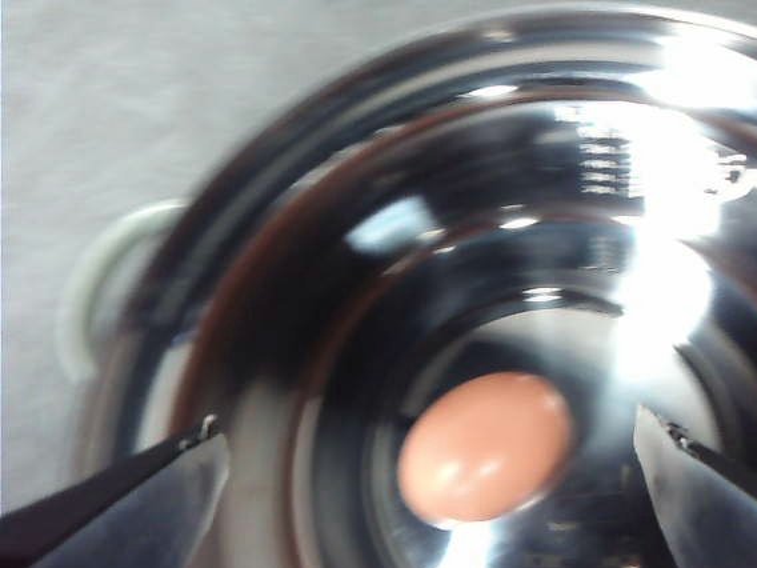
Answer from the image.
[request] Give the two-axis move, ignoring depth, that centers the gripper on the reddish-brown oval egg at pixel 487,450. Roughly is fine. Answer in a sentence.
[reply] Lining the jaws up with the reddish-brown oval egg at pixel 487,450 requires a translation of 2 centimeters right and 3 centimeters down.
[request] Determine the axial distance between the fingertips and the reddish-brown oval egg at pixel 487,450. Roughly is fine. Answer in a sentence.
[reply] The fingertips would come level with the reddish-brown oval egg at pixel 487,450 after a forward move of 4 centimeters.
